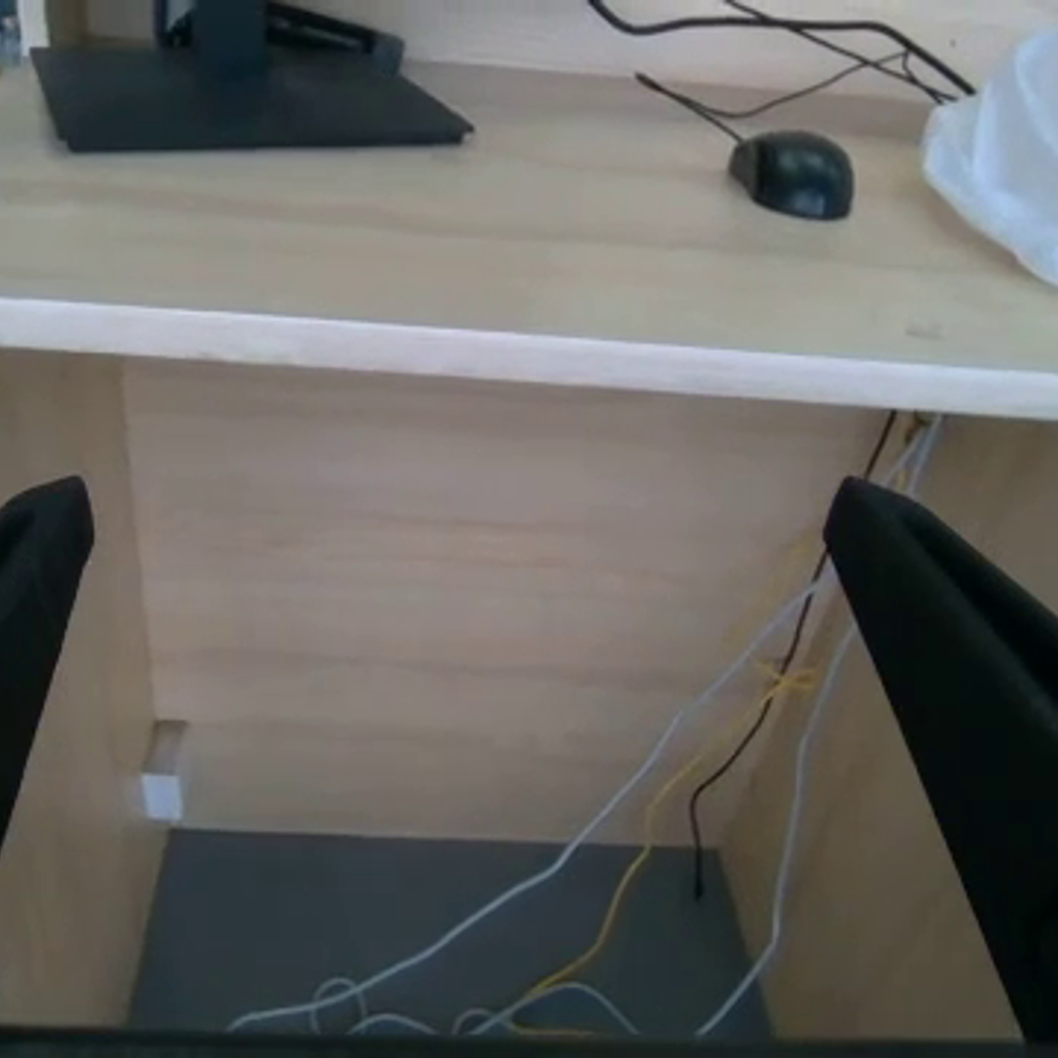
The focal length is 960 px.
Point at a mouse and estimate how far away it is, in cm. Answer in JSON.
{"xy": [792, 166], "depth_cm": 48.5}
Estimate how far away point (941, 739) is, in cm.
10.6
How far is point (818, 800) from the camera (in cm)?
103.6
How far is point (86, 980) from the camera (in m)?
0.899
